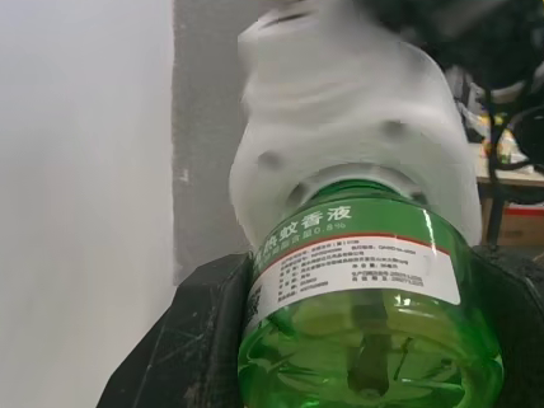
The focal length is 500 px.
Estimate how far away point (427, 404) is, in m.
0.08
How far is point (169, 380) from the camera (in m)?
0.06
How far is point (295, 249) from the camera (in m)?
0.08
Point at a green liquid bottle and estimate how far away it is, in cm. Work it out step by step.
Position in the image: (334, 348)
Edge pixels: (248, 315), (482, 315)
Apparent size = 482 - 248 = 234 px
True size ≈ 3.5 cm
Depth = focal length * true size / apparent size = 500 * 3.5 / 234 = 7.5 cm
